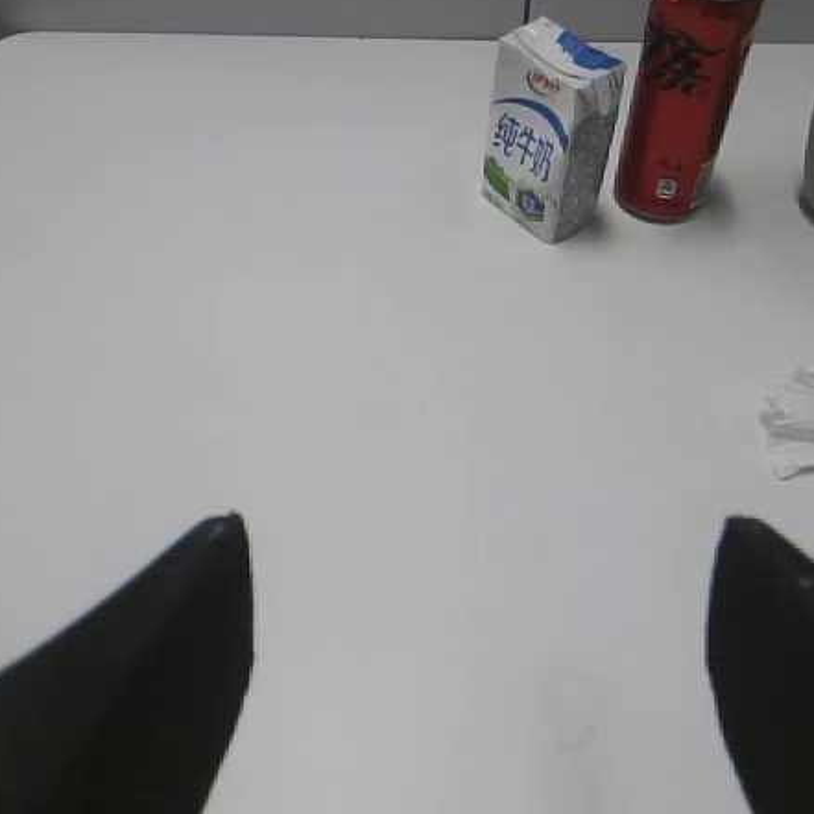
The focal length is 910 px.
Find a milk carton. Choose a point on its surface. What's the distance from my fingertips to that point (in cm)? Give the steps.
Where the fingertips would meet: pixel (477, 580), depth ~ 12.0 cm
Milk carton: pixel (556, 85), depth ~ 44.8 cm
Ahead = object depth - fingertip depth = 44.8 - 12.0 = 32.8 cm
Right of the fingertips ~ 4.5 cm
Down from the fingertips ~ -15.8 cm
Total distance = sqrt(ahead**2 + right**2 + down**2) = sqrt(32.8**2 + 4.5**2 + (-15.8)**2) = 36.7 cm
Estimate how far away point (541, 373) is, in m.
0.447
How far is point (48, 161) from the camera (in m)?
0.551
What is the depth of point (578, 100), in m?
0.445
